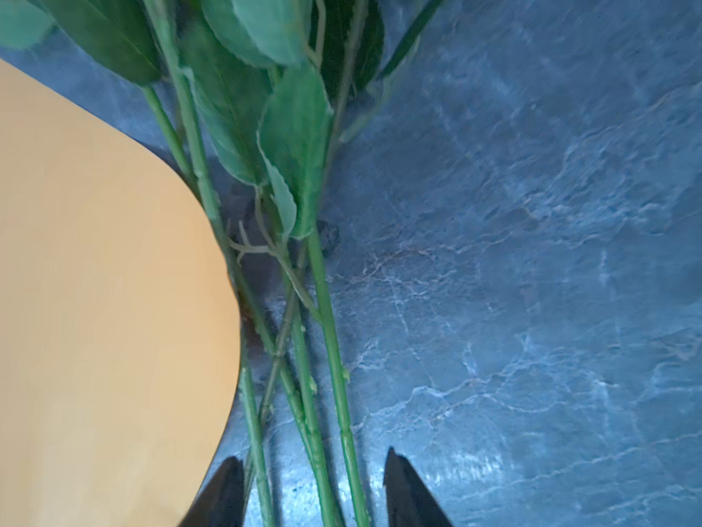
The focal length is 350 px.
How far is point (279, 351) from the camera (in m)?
0.150
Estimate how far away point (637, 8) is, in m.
0.115
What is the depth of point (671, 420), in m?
0.124
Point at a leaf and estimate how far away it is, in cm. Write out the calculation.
Pixel: (293, 135)
Opposite edges: (258, 144), (325, 154)
Span in pixels = sqrt((325 - 258)^2 + (154 - 144)^2) = 68 px
Actual span ≈ 2.2 cm
Distance = focal length * actual span / span in pixels = 350 * 2.2 / 68 = 11.3 cm
